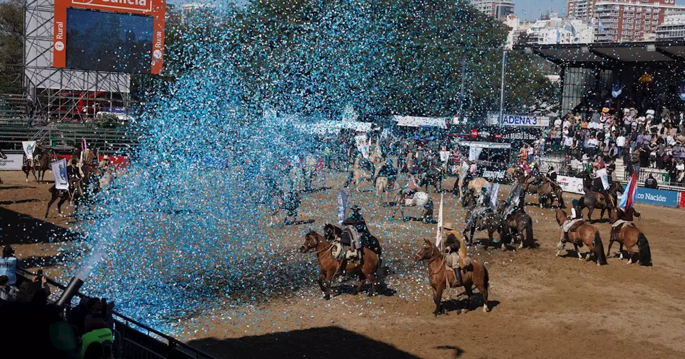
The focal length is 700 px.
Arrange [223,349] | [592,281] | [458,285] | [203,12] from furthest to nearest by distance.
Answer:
[203,12]
[592,281]
[458,285]
[223,349]

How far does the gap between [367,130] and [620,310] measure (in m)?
26.9

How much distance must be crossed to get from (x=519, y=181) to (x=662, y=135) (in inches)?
491

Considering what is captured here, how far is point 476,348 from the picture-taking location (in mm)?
12289

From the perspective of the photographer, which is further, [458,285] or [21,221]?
[21,221]

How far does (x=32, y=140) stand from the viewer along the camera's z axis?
35.6 metres

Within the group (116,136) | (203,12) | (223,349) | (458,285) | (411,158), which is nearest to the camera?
(223,349)

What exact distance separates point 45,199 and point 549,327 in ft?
64.3

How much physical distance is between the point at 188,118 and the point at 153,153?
7.21 ft

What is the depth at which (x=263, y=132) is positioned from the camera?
86.0 ft

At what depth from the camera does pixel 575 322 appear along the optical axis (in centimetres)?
1409

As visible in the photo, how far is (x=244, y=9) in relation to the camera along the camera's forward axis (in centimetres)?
2547

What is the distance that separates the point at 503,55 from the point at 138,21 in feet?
68.3

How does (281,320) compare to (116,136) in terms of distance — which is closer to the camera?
(281,320)

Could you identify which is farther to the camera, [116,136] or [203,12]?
[116,136]

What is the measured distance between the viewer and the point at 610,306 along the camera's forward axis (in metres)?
15.2

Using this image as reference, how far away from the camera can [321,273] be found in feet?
49.0

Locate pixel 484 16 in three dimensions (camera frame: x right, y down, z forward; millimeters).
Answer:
(12002, -13765, 59188)

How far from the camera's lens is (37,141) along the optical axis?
35.7m

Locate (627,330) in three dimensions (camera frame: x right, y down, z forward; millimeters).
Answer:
(5563, 2962, 13680)

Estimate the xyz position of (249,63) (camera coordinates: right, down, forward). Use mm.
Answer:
(-3650, -4576, 27547)

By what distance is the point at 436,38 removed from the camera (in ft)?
149

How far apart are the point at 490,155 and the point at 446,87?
1223 centimetres
